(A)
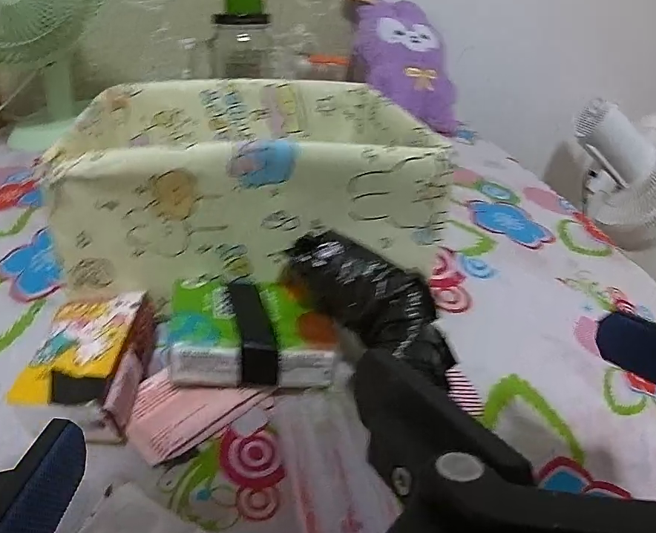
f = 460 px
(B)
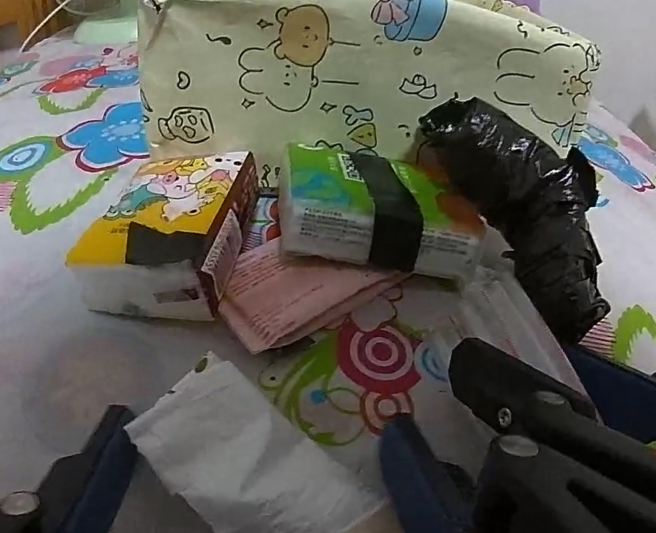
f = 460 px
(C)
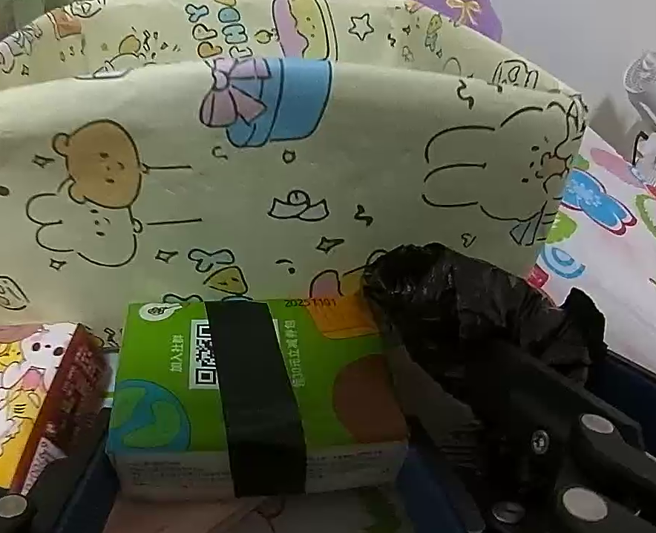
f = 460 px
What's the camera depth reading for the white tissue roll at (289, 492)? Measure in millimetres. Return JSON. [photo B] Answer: {"result_mm": 90}
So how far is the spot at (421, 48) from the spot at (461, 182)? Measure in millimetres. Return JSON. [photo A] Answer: {"result_mm": 245}
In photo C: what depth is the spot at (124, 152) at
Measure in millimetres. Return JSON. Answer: {"result_mm": 93}
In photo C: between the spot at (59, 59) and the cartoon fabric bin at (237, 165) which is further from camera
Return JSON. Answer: {"result": "spot at (59, 59)"}
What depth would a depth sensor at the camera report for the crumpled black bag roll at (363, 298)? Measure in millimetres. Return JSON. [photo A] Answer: {"result_mm": 190}
